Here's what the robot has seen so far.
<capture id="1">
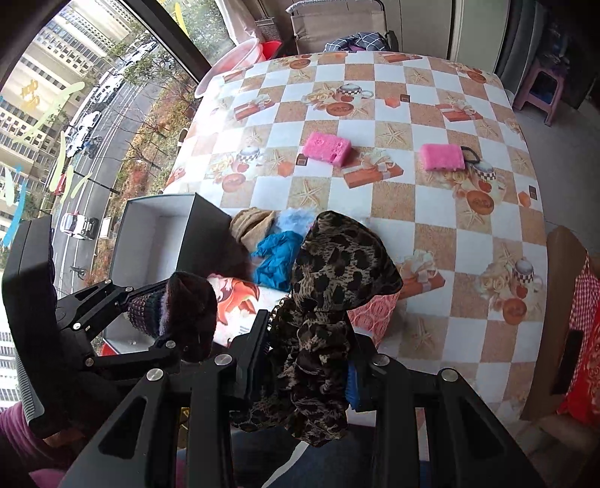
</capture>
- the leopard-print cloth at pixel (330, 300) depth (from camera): 8.8 cm
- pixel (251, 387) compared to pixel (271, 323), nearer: pixel (251, 387)
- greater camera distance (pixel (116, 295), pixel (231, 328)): pixel (231, 328)
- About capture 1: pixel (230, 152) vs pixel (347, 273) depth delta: 32.4 cm
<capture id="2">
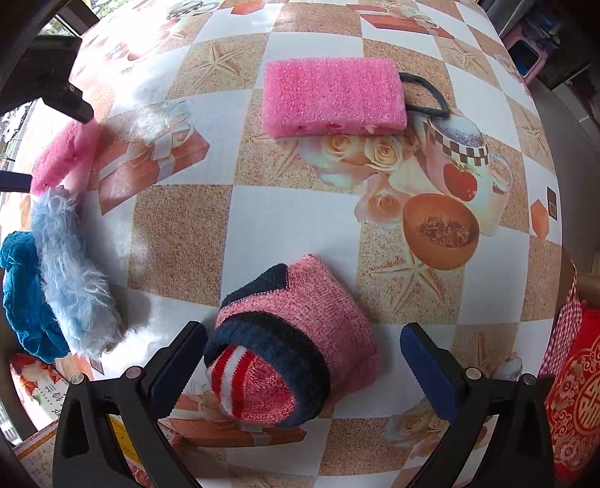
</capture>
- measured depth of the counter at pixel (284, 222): 10.8 cm
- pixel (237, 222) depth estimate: 10.9 cm
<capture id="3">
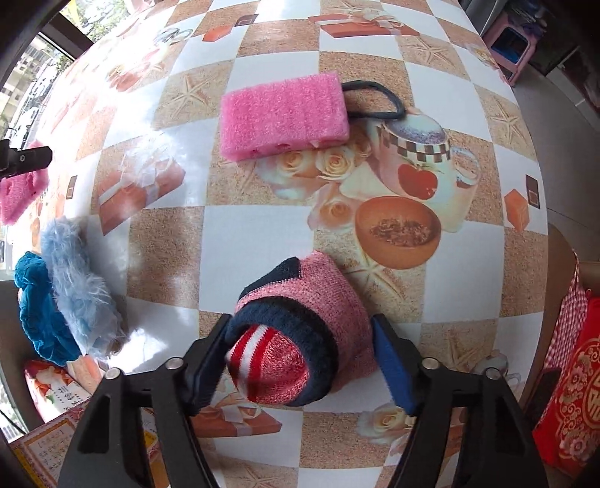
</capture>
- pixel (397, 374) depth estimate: 7.4 cm
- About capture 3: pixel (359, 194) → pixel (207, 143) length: 10.0 cm
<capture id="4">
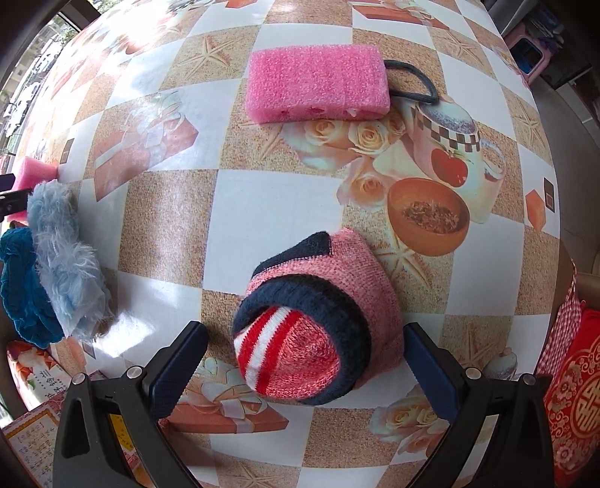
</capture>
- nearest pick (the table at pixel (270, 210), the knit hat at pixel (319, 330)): the knit hat
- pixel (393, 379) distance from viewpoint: 10.8 cm
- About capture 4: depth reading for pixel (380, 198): 10.6 cm
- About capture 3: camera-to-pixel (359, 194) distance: 12.0 cm
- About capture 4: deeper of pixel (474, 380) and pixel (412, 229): pixel (412, 229)
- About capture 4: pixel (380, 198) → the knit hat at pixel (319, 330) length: 6.9 cm
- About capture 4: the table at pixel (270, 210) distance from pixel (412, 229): 7.0 cm
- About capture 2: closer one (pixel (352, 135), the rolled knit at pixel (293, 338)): the rolled knit at pixel (293, 338)
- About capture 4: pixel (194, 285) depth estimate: 10.9 cm
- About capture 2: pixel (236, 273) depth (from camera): 10.9 cm
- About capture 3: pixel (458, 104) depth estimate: 11.4 cm
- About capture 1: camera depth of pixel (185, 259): 28.4 cm
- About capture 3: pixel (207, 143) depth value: 12.7 cm
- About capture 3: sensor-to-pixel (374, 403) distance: 11.7 cm
